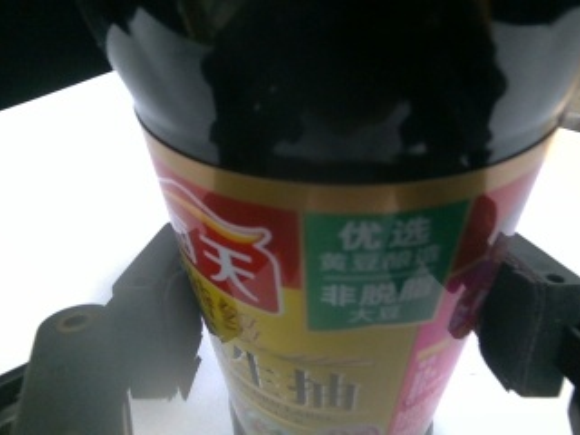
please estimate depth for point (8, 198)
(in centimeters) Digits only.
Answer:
26.6
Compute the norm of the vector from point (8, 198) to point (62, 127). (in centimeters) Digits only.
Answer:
10.1
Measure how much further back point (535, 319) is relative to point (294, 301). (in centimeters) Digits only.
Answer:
2.6
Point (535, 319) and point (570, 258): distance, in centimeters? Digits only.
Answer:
16.3
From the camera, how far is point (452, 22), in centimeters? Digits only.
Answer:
2.5
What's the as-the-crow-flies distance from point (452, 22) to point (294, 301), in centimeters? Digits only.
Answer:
2.9
